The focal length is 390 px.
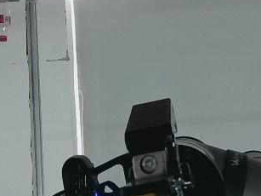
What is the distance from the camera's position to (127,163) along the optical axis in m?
0.31

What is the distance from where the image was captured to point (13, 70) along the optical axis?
256.8cm

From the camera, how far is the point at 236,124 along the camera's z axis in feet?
7.98

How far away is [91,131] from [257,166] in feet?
7.18

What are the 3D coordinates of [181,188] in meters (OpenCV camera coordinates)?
(0.028, 0.049, 0.218)

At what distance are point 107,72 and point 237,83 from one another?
833 mm

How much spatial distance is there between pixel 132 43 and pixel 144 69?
0.19 meters

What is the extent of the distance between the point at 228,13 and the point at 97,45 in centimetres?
87.0

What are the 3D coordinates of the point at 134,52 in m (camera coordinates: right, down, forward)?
(0.028, -0.294, 2.544)

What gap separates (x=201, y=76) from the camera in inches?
97.39

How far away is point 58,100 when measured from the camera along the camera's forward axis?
8.450 feet

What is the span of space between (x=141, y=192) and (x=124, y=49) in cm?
238.0

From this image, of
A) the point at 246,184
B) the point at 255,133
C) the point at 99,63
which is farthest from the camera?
the point at 99,63

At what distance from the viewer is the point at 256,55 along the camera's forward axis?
7.947ft

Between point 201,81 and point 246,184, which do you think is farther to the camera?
point 201,81

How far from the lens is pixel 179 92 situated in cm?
249.2

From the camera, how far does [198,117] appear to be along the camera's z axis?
8.099 ft

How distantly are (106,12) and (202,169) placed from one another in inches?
92.62

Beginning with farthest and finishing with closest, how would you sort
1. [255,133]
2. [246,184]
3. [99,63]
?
1. [99,63]
2. [255,133]
3. [246,184]

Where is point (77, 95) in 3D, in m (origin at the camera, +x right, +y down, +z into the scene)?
(-0.339, -0.021, 2.593)

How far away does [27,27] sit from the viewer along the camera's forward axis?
4.671 ft

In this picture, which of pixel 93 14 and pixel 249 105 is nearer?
pixel 249 105

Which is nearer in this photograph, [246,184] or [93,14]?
[246,184]
